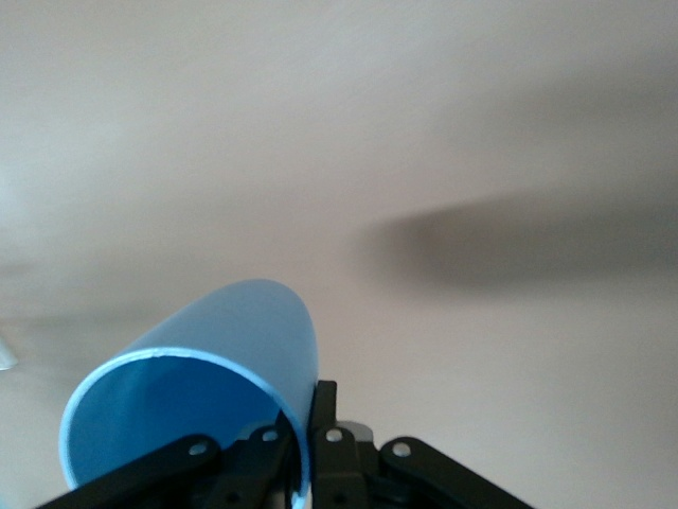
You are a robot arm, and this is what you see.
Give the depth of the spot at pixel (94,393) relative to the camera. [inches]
5.4 in
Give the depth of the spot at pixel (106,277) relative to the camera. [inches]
19.0 in
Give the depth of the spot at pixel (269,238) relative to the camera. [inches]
14.7 in
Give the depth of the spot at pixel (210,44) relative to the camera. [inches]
12.2 in
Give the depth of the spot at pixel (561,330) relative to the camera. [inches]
12.5 in
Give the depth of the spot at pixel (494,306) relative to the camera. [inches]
12.9 in
